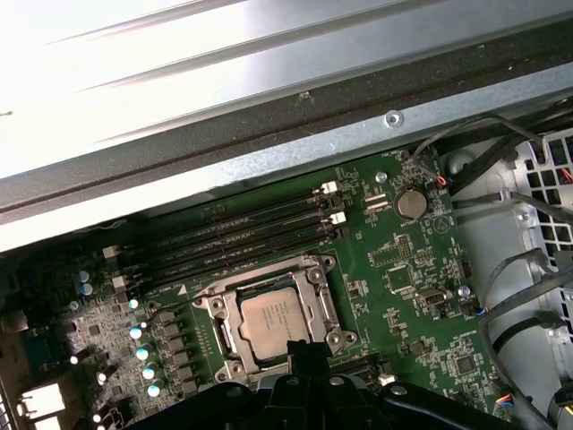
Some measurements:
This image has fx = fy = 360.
Input: Taking depth into account, what's the distance between the spot at (350, 52) and the spot at (200, 62) (cm)? Reply in plain English.
Output: roughly 11.1 centimeters
Input: At what distance from the camera does the spot at (200, 62) appear (cm)? Reply in plain English.
Output: 25.9 centimeters.
Input: Tell me the distance from the viewpoint to the spot at (350, 52). [cm] Reply in plain English.
Output: It's 25.9 centimeters away.
Input: Please verify whether the lens is less than 11 centimeters from the spot at (372, 216). Reply YES or NO.
Output: NO
Input: What is the direct line distance between the spot at (547, 222) and the spot at (189, 219) (cm)? Reply in plain English.
Output: That's roughly 25.3 centimeters.
Input: Say the depth of the spot at (189, 219). [cm] Reply in plain English.
Output: It's about 24.3 centimeters away.
Input: distance from the spot at (100, 81) to the spot at (372, 216) (cm)? Reply in plain English.
Output: 21.9 centimeters or so.
